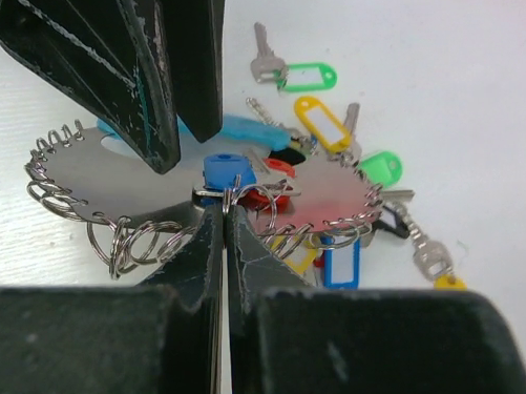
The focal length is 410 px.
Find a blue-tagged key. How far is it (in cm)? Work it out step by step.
Position in the image: (222, 167)
Endpoints: (204, 172), (253, 172)
Size in pixels = 253 - 204 = 49 px
Real size ≈ 2.0 cm
Distance from the camera = focal length · real size / size in pixels = 410 · 2.0 / 49 = 16.7 cm
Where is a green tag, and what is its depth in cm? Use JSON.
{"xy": [306, 76], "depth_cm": 29.6}
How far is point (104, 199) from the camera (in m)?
0.156
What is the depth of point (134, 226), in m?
0.147
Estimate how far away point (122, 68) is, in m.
0.138
